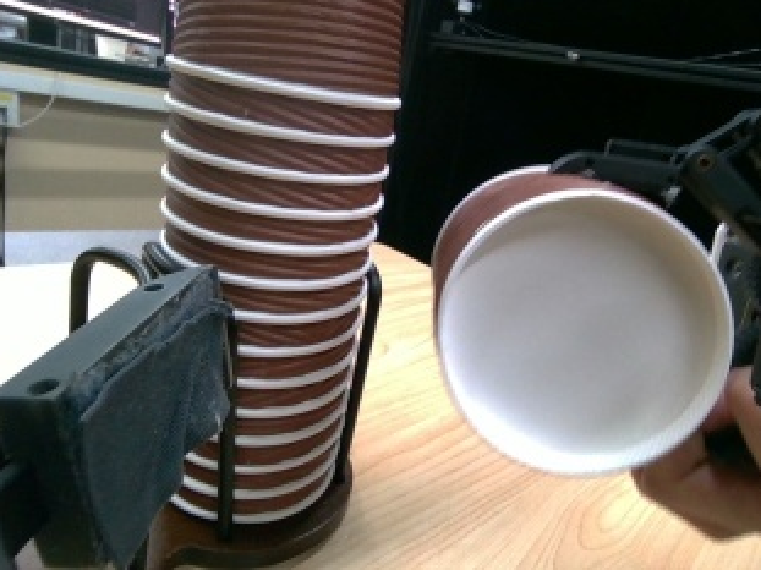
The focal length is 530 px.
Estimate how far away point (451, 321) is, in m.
0.115
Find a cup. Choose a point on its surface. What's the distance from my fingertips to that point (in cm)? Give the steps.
Where the fingertips would meet: pixel (480, 311), depth ≈ 11.4 cm
Cup: pixel (581, 309), depth ≈ 11.5 cm
Ahead = object depth - fingertip depth = 11.5 - 11.4 = 0.1 cm
Right of the fingertips ≈ 2.2 cm
Down from the fingertips ≈ 0.0 cm
Distance = sqrt(ahead^2 + right^2 + down^2) = sqrt(0.1^2 + 2.2^2 + 0.0^2) = 2.2 cm
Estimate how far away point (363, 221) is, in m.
0.214
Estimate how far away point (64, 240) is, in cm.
141.7
